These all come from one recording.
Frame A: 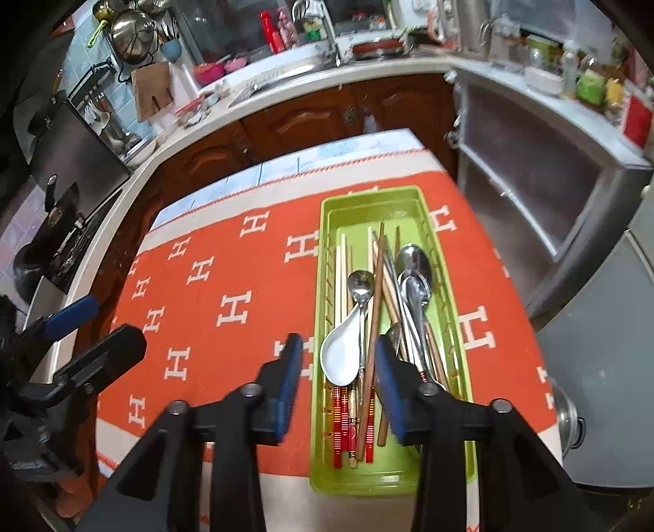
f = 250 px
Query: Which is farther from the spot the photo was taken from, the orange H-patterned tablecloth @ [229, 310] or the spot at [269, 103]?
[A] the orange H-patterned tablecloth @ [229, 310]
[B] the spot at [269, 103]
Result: [B] the spot at [269, 103]
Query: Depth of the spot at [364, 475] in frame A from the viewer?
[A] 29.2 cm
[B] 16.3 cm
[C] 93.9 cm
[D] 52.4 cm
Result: [B] 16.3 cm
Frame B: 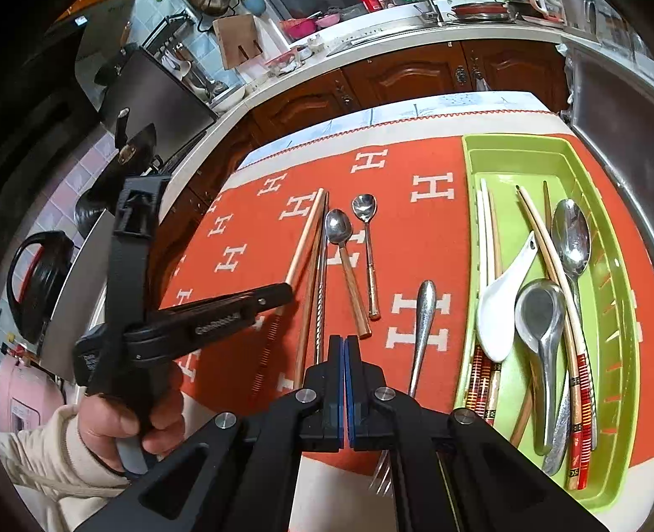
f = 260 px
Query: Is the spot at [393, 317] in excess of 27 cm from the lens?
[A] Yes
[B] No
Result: [B] No
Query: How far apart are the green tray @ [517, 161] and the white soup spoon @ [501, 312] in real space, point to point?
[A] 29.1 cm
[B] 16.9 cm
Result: [B] 16.9 cm
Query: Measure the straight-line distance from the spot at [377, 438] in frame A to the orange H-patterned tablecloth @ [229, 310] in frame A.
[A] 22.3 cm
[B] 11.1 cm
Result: [A] 22.3 cm
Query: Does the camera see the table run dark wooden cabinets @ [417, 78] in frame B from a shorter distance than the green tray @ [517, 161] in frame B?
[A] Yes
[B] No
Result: [B] No
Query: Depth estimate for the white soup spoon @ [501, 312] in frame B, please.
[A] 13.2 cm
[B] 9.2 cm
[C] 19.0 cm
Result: [A] 13.2 cm
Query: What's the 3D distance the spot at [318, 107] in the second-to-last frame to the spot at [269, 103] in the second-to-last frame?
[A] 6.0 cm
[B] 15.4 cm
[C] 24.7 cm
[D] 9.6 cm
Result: [B] 15.4 cm
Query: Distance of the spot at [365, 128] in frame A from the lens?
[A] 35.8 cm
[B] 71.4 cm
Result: [B] 71.4 cm
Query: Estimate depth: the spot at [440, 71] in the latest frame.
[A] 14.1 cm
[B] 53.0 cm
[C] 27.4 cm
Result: [B] 53.0 cm
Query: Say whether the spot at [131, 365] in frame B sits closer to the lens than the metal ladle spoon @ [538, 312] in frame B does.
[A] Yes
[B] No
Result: [A] Yes
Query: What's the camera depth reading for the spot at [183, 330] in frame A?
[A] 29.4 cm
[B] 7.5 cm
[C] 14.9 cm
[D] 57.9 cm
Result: [A] 29.4 cm
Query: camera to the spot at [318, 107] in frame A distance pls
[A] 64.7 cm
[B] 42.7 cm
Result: [A] 64.7 cm
